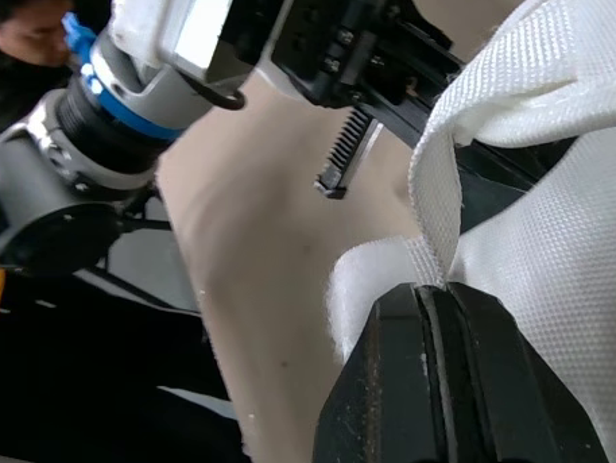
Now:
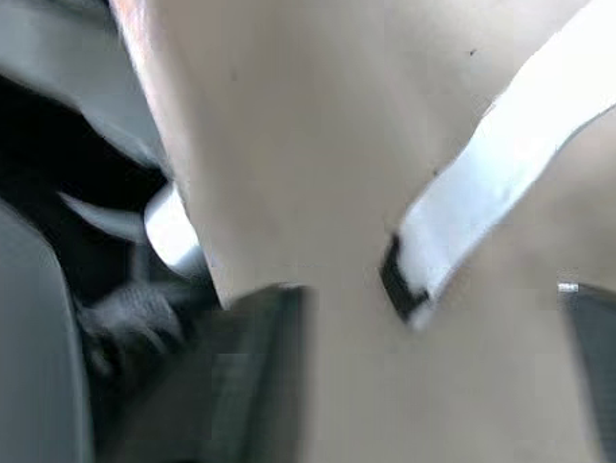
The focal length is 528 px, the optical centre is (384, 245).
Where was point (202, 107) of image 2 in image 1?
[264, 392]
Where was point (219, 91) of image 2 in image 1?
[274, 376]
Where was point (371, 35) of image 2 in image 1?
hidden
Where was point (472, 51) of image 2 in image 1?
hidden
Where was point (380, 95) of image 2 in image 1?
hidden
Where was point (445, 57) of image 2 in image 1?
hidden
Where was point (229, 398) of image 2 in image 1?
on the gripper
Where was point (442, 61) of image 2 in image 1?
hidden
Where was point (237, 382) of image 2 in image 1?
on the gripper
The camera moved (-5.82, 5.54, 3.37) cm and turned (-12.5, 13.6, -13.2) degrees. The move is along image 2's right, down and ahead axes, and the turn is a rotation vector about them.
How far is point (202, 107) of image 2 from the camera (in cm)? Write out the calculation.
Match in image 1: (264, 392)
Lens distortion: small
Corrected for the turn = (264, 392) rotated by (12.5, -13.6, 13.2) degrees = (109, 234)
Shift in y = 234 − 107 = 127 px
Pixels from centre = 234 − 245 = -11 px
Depth = (focal length × move down − pixels from centre × move ahead) ÷ shift = (528 × 5.54 − (-11) × 3.37) ÷ 127 = (2925.12 − (-37.07)) ÷ 127 = 2962.19 ÷ 127 = 23.3 cm
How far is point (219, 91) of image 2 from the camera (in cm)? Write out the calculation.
Match in image 1: (274, 376)
Lens distortion: small
Corrected for the turn = (274, 376) rotated by (12.5, -13.6, 13.2) degrees = (123, 220)
Shift in y = 220 − 91 = 129 px
Pixels from centre = 220 − 245 = -25 px
Depth = (focal length × move down − pixels from centre × move ahead) ÷ shift = (528 × 5.54 − (-25) × 3.37) ÷ 129 = (2925.12 − (-84.25)) ÷ 129 = 3009.37 ÷ 129 = 23.3 cm
